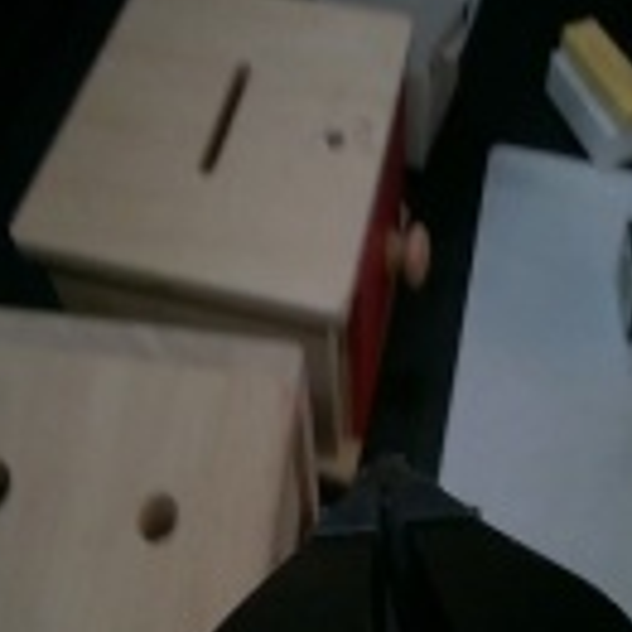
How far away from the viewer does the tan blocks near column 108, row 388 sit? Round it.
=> Approximately 25 cm
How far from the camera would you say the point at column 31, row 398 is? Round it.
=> Approximately 25 cm
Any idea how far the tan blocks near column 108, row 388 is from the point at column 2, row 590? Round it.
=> Approximately 6 cm
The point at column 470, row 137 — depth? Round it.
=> Approximately 49 cm
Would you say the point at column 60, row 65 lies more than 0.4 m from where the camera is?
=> Yes
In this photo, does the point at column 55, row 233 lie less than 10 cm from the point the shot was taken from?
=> No
